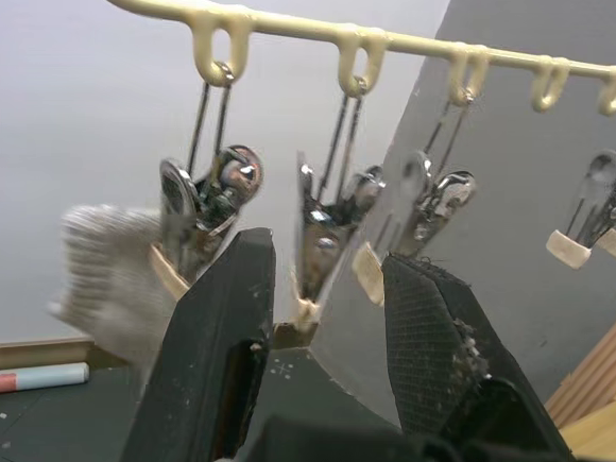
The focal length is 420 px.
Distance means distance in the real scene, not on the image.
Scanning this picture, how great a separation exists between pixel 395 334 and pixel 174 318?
46mm

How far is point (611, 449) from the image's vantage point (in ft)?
1.056

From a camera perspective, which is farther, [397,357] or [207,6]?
[207,6]

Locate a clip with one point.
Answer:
(320, 255)

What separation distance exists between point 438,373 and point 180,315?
0.045 meters

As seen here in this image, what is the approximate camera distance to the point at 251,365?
6.5 cm

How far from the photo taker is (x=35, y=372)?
0.858 meters

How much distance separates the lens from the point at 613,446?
1.062ft

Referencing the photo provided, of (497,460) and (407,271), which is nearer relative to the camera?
(497,460)

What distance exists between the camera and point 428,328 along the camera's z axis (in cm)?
7.7

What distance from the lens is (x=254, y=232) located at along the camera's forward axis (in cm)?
9.4

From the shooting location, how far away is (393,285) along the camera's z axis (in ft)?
0.320

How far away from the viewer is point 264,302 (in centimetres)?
7.2

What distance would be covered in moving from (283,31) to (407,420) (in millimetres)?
139

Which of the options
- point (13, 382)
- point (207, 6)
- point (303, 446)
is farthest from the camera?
point (13, 382)

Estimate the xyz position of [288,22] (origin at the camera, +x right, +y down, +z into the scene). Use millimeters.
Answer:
(-7, -77, 156)

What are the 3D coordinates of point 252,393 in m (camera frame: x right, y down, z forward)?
(-0.009, 0.026, 0.067)
